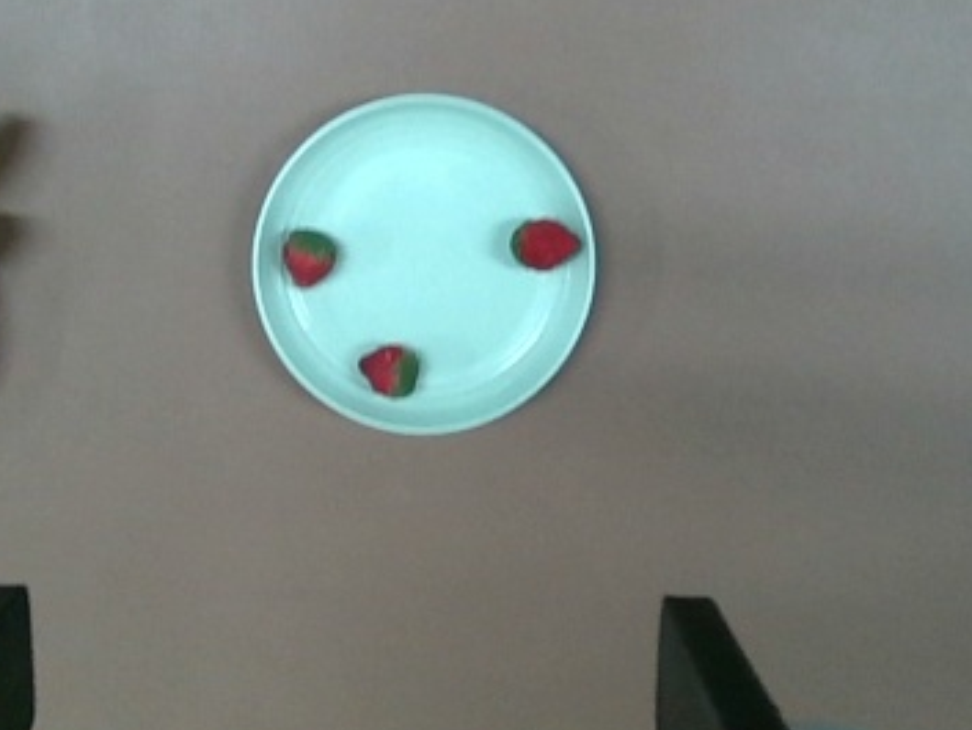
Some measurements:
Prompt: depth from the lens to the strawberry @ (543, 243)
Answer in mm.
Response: Approx. 614 millimeters.

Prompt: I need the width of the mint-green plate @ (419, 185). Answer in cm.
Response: Approx. 19.9 centimeters.

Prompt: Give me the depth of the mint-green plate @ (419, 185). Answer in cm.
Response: Approx. 63.4 centimeters.

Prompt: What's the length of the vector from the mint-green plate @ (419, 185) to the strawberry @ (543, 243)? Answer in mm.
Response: Approx. 81 millimeters.

